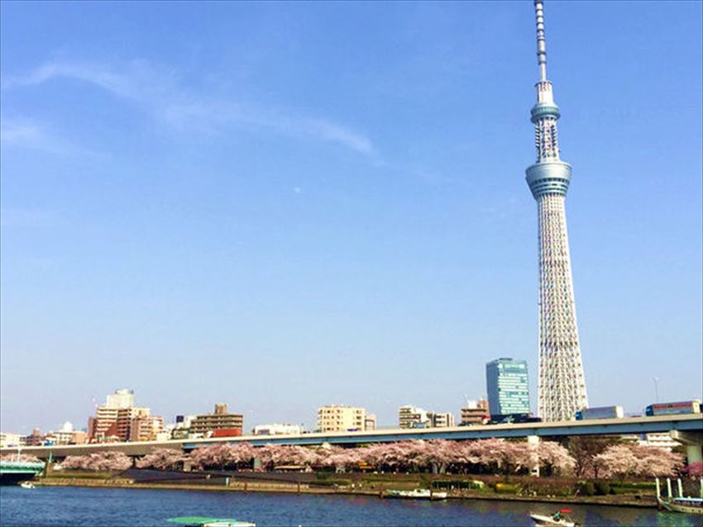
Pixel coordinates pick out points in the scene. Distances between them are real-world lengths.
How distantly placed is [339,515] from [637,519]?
93.1 feet

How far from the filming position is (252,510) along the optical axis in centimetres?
7694

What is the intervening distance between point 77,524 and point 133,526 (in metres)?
6.86

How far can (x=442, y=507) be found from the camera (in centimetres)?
7712

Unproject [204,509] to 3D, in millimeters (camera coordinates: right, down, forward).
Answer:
(-16648, 27903, 78188)

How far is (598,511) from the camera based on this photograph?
7081 cm

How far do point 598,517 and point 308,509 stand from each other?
30.6 meters

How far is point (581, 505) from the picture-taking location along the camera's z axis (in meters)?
76.4

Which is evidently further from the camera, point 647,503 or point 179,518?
point 647,503

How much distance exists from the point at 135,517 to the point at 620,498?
172 feet

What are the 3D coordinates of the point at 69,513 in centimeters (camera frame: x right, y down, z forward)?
(-3120, 2771, 7638)

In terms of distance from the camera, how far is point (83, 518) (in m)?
70.6

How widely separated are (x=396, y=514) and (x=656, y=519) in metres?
24.5

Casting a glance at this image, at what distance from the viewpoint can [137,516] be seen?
234 ft

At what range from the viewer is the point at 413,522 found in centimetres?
6312

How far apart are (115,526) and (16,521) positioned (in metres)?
13.3

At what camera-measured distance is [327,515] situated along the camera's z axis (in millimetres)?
70000

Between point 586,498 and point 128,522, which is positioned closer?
point 128,522

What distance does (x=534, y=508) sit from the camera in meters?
74.2

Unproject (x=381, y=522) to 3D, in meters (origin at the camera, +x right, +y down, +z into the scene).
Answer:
(2.79, 23.97, 63.75)
